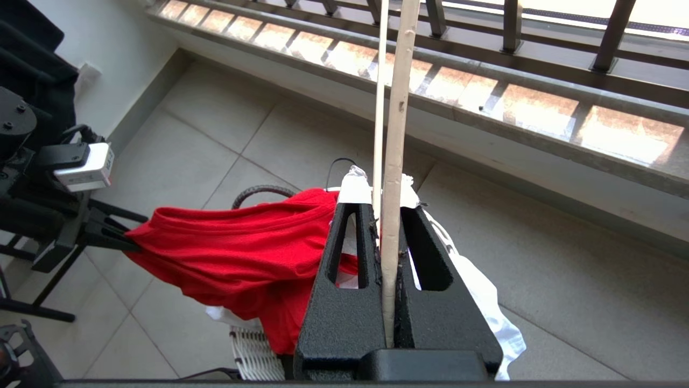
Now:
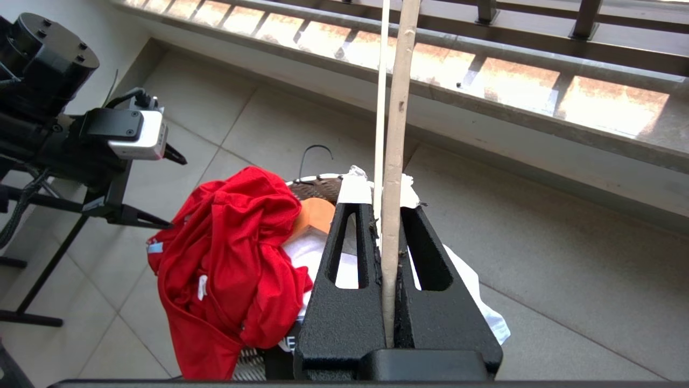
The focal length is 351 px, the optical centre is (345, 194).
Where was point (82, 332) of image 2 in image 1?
[93, 329]
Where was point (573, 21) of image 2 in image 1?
[593, 55]
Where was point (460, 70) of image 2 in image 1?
[482, 95]
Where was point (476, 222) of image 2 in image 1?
[489, 241]
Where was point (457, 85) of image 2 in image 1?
[480, 108]
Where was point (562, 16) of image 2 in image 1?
[584, 50]
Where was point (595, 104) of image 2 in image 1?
[612, 133]
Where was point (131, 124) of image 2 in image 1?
moved
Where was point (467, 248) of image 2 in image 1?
[480, 266]
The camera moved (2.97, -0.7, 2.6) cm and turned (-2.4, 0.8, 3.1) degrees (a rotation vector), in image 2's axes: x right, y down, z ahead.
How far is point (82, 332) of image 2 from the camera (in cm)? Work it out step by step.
Same point in image 1: (93, 329)
Lens distortion: small
Without the rotation = (93, 329) rotated by (2.4, -0.8, -3.1) degrees = (97, 327)
Parallax in x = 97 - 82 = 15 px
Pixels from centre = 97 - 345 = -248 px
Depth = (focal length * move right - pixels from centre * move ahead) / parallax = (351 * 2.97 - (-248) * 2.6) / 15 = (1042.47 - (-644.8)) / 15 = 1687.27 / 15 = 112.5 cm
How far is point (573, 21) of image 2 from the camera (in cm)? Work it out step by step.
Same point in image 1: (593, 55)
Lens distortion: small
Without the rotation = (593, 55) rotated by (2.4, -0.8, -3.1) degrees = (582, 26)
Parallax in x = 582 - 573 = 9 px, too small to triangulate
Estimated depth: about 44.5 cm
